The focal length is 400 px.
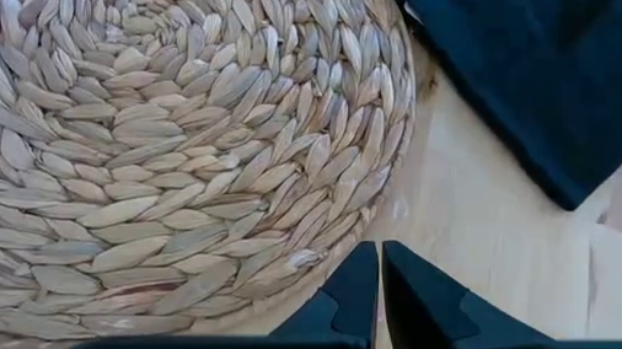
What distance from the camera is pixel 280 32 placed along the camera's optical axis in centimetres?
28.0

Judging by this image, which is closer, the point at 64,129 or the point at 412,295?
the point at 412,295

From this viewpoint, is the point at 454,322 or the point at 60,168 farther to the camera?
the point at 60,168

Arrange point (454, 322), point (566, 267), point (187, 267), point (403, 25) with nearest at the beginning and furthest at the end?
point (454, 322), point (187, 267), point (566, 267), point (403, 25)

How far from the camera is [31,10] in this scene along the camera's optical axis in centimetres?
25.8

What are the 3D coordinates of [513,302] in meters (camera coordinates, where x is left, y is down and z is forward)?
(-0.129, 0.082, 0.243)

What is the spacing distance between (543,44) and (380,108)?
163mm

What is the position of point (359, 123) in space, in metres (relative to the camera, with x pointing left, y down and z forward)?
(-0.033, -0.034, 0.269)

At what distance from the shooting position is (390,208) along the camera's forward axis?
0.831 feet

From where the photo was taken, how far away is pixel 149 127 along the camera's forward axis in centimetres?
24.0

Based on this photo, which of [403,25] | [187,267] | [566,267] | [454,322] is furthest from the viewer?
[403,25]

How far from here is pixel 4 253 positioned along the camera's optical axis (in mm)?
209

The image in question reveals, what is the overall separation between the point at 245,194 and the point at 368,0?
0.18 m

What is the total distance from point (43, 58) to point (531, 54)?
345mm

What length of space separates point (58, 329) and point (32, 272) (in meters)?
0.03

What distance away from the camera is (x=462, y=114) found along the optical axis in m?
0.29

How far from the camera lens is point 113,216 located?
0.729ft

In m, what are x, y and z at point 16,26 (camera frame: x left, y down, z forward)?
(0.177, -0.089, 0.252)

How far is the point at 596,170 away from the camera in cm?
28.7

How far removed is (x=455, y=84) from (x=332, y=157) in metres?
0.12

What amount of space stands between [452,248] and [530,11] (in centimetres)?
22.4

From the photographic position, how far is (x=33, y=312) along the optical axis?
20.2cm
